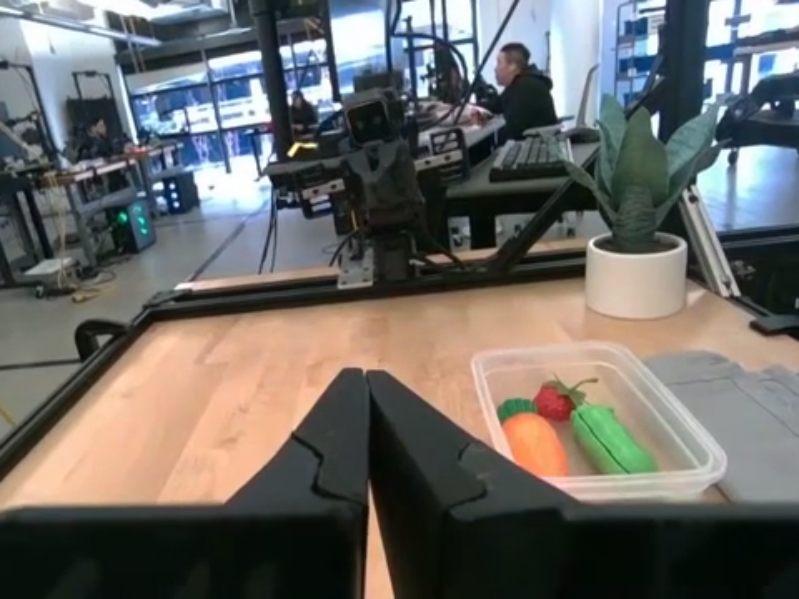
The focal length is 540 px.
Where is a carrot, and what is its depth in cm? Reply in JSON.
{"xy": [536, 446], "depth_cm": 35.2}
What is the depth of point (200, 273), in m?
4.049
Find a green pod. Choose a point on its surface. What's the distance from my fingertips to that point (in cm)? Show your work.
Where the fingertips would meet: pixel (370, 399), depth ≈ 11.0 cm
Green pod: pixel (618, 456), depth ≈ 34.5 cm
Ahead = object depth - fingertip depth = 34.5 - 11.0 = 23.5 cm
Right of the fingertips ≈ 18.2 cm
Down from the fingertips ≈ 7.9 cm
Straight-line distance = sqrt(ahead^2 + right^2 + down^2) = sqrt(23.5^2 + 18.2^2 + 7.9^2) = 30.8 cm
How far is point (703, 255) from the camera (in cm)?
62.7
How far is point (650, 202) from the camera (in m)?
0.558
